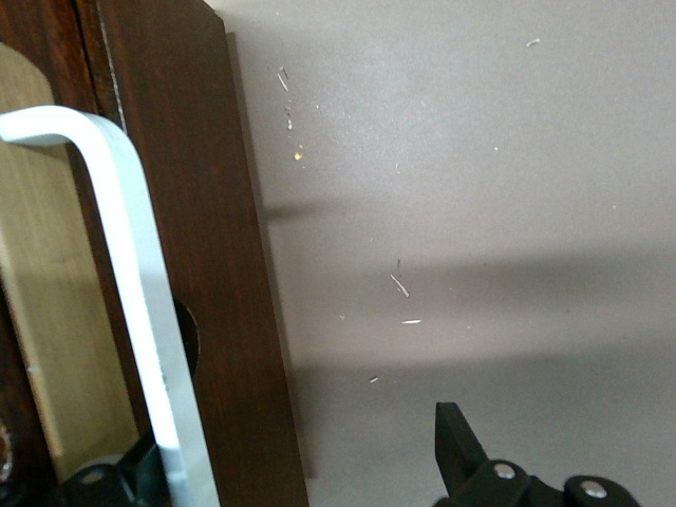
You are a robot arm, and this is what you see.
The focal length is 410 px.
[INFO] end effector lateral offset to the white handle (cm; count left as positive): 7
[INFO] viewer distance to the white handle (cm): 10
